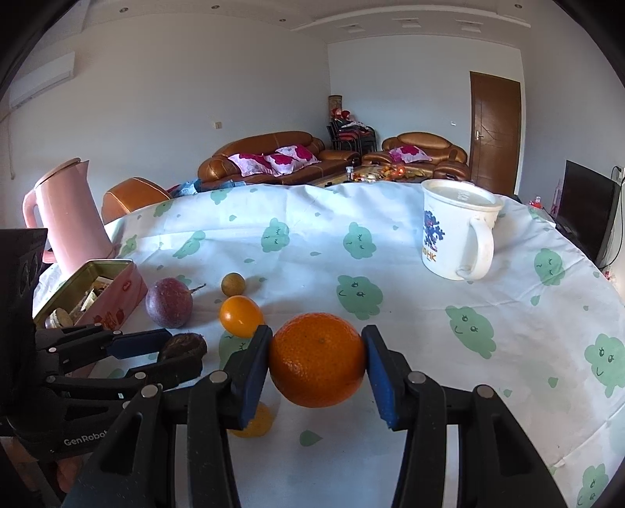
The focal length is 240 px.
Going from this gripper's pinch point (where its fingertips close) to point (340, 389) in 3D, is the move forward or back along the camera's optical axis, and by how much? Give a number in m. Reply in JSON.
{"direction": "back", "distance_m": 0.038}

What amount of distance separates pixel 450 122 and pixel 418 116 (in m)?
0.56

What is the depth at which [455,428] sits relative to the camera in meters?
0.11

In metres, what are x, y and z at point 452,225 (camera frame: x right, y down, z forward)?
(0.137, -0.044, 0.209)

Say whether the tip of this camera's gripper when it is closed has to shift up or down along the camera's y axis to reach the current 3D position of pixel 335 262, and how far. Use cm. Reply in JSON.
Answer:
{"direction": "up", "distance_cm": 4.5}

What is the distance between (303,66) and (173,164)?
277.4 cm

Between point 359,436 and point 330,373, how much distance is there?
0.236 ft

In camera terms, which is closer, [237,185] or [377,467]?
[377,467]

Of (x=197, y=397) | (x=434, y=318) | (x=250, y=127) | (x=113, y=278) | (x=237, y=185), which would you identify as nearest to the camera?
(x=197, y=397)

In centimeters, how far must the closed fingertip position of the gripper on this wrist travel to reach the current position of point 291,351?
3.5

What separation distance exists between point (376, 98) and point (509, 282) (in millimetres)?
4369

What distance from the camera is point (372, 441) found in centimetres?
11.7

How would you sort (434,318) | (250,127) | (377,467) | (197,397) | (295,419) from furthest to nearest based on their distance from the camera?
(250,127) > (434,318) > (295,419) > (377,467) > (197,397)

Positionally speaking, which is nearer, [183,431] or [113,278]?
[183,431]

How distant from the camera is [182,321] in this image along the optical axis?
0.20 m

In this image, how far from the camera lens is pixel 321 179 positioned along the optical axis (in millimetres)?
2633

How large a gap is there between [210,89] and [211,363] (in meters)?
3.13

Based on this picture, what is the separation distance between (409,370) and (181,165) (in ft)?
9.33

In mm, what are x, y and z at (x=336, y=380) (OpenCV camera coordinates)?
(9, 46, 91)

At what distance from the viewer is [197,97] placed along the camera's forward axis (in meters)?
1.98

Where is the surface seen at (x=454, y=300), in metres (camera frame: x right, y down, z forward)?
(0.144, 0.032, 0.215)

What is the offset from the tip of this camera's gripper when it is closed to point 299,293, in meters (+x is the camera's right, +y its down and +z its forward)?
(-0.017, -0.012, 0.112)

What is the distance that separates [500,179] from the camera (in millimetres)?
2829

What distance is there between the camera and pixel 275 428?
129mm

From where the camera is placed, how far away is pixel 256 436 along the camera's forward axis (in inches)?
4.61

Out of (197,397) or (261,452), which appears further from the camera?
(261,452)

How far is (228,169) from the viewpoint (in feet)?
7.36
